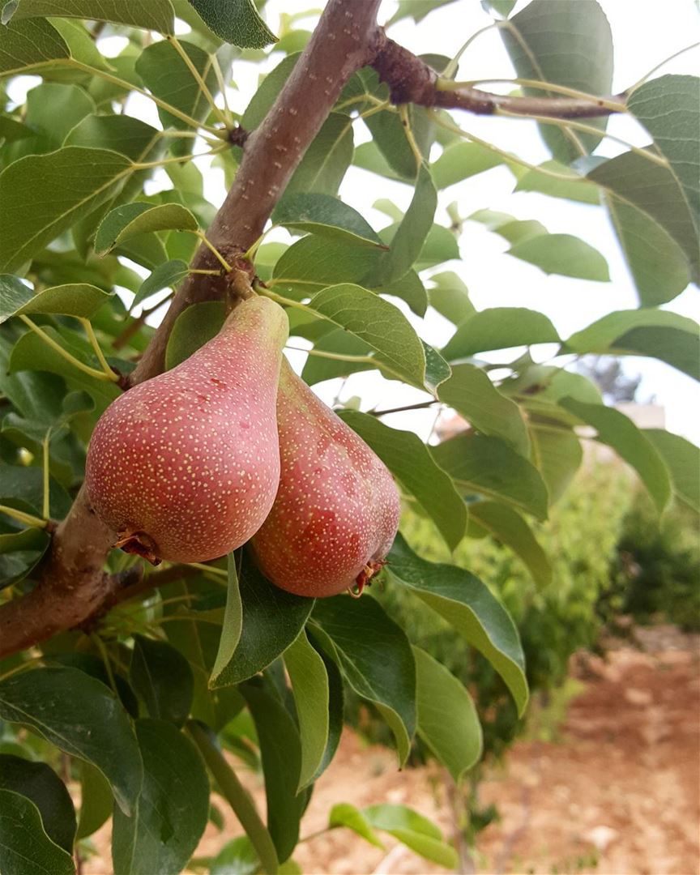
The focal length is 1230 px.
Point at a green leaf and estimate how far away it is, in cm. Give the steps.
Location: (467, 612)
Edge pixels: (394, 542), (526, 702)
Size in the image = sqrt((526 - 394)**2 + (702 - 542)**2) = 207 px
Real size ~ 7.7 cm
Depth = focal length * real size / size in the image = 1230 * 7.7 / 207 = 45.8 cm
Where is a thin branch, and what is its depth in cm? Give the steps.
Location: (473, 99)
Edge pixels: (375, 69), (622, 111)
Size in the image = sqrt((622 - 375)**2 + (111 - 69)**2) = 251 px
Real size ~ 8.8 cm
Depth = focal length * real size / size in the image = 1230 * 8.8 / 251 = 43.1 cm
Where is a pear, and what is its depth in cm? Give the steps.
Location: (196, 445)
Edge pixels: (133, 552), (275, 305)
Size in the image = sqrt((275 - 133)**2 + (552 - 305)**2) = 285 px
Real size ~ 8.0 cm
Depth = focal length * real size / size in the image = 1230 * 8.0 / 285 = 34.5 cm
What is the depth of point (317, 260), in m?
0.423
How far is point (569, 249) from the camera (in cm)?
56.9
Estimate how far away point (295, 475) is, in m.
0.375
